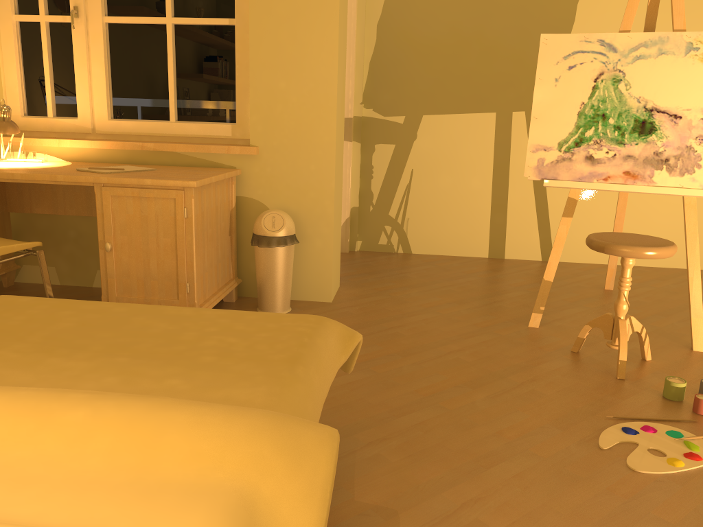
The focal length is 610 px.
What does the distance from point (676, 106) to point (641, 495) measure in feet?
6.17

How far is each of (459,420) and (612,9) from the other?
338 cm

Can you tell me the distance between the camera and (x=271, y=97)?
3173 millimetres

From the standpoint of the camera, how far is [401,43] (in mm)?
4362

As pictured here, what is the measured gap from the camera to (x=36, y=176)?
105 inches

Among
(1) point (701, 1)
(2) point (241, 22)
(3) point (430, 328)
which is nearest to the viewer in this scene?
(3) point (430, 328)

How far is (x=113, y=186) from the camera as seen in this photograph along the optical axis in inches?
105

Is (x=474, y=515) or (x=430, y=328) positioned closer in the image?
(x=474, y=515)

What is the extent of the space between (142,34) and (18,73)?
2.51 feet

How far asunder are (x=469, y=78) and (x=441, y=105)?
0.27m

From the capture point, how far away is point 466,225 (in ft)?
15.1

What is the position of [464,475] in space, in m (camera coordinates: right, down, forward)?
(0.33, 0.62, 1.77)

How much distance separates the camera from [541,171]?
3.00 m

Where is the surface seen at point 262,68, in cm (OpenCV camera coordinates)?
(-46, -101, 314)

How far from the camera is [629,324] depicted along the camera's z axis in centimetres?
262

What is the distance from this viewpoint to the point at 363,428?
202 cm

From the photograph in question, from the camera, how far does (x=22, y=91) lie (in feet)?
11.4

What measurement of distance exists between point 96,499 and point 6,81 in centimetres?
326

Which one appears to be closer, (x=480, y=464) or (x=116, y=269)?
(x=480, y=464)

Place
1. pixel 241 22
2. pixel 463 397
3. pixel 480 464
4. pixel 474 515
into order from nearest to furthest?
pixel 474 515 → pixel 480 464 → pixel 463 397 → pixel 241 22

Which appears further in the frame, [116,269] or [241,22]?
[241,22]

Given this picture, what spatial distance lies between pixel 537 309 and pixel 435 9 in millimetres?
2379

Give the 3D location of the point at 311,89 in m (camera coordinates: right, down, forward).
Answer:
(-0.21, -0.90, 3.14)
